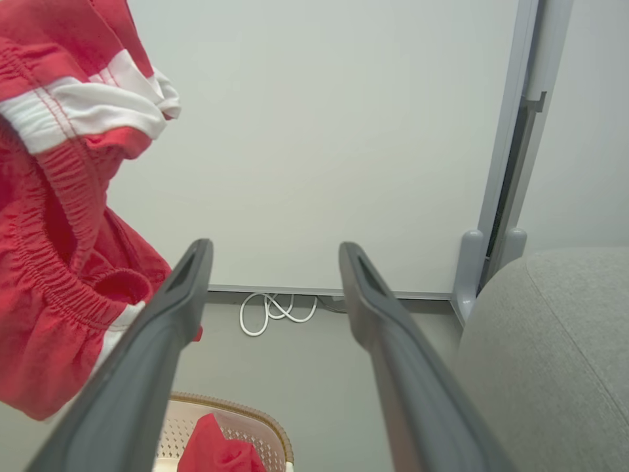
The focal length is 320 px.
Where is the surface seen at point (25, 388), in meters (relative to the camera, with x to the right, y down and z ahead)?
(-0.136, 0.072, 0.133)

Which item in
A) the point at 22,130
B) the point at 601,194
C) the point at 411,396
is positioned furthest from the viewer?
the point at 601,194

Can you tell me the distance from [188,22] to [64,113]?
22.11 inches

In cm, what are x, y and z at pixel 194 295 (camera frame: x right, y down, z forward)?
(-3.1, 1.6, 8.0)

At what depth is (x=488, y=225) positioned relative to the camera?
679 millimetres

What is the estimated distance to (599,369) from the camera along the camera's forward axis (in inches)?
10.59

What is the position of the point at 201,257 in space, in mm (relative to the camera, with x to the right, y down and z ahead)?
(-33, 6, 91)

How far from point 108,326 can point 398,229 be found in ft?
2.029

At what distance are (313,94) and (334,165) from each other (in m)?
0.137

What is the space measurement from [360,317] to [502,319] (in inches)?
14.74

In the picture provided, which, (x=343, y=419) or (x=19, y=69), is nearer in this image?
(x=19, y=69)

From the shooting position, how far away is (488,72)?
0.547m

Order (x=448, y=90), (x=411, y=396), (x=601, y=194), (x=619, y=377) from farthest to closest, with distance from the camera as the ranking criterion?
(x=601, y=194)
(x=448, y=90)
(x=619, y=377)
(x=411, y=396)

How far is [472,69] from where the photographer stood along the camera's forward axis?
54.7cm

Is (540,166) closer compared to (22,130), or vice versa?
(22,130)

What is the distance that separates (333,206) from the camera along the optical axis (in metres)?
0.681

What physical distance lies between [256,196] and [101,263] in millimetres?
541

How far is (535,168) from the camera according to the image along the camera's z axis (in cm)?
62.2

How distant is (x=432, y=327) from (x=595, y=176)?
43.2cm

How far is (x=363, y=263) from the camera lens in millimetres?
95

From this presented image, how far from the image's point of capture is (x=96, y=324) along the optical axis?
0.450 feet

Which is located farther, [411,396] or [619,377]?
[619,377]

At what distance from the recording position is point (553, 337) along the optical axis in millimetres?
317
